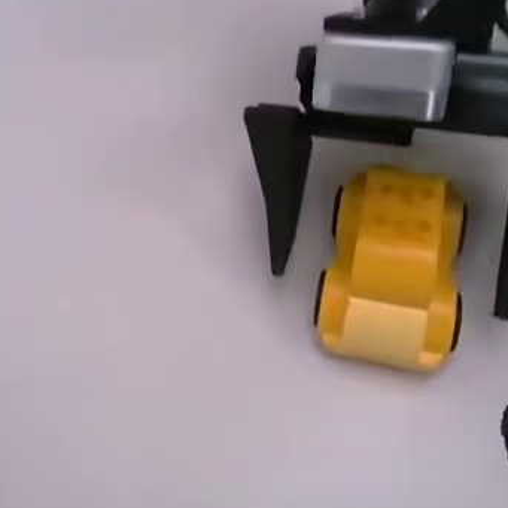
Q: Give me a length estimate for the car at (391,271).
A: approx. 86 mm
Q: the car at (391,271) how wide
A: approx. 51 mm
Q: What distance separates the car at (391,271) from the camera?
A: approx. 239 mm
